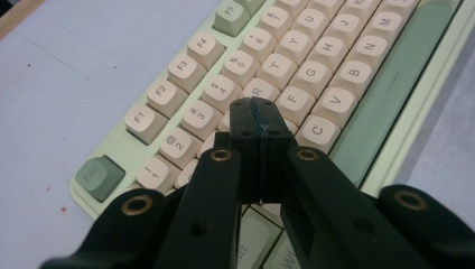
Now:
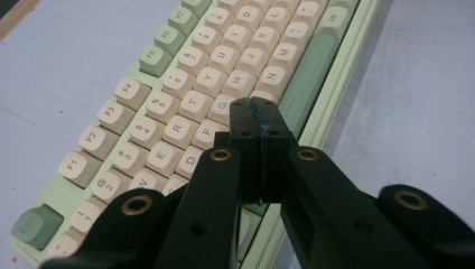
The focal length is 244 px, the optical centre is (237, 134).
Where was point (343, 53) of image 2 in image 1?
[456, 29]
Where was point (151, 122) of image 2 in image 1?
[228, 82]
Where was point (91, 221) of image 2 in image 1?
[158, 179]
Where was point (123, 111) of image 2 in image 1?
[197, 67]
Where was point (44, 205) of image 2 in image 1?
[104, 156]
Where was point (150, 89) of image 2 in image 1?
[224, 48]
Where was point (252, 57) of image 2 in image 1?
[346, 25]
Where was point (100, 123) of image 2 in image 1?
[168, 78]
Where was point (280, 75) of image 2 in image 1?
[381, 46]
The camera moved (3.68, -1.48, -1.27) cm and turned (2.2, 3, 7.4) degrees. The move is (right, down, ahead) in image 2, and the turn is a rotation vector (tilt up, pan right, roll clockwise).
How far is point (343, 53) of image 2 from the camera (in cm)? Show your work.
In image 1: (456, 29)
Lens distortion: small
Without the rotation = (456, 29) rotated by (-2.2, -3, -7.4) degrees = (417, 19)
Disparity in x = 417 - 343 = 74 px
Pixels from centre = 417 - 237 = 180 px
Depth = (focal length * move right - pixels from centre * move ahead) / disparity = (244 * 3.68 - 180 * (-1.27)) / 74 = (897.92 - (-228.6)) / 74 = 1126.52 / 74 = 15.2 cm
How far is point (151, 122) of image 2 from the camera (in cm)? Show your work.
In image 1: (228, 82)
Lens distortion: small
Without the rotation = (228, 82) rotated by (-2.2, -3, -7.4) degrees = (209, 94)
Disparity in x = 209 - 151 = 58 px
Pixels from centre = 209 - 237 = -28 px
Depth = (focal length * move right - pixels from centre * move ahead) / disparity = (244 * 3.68 - (-28) * (-1.27)) / 58 = (897.92 - 35.56) / 58 = 862.36 / 58 = 14.9 cm
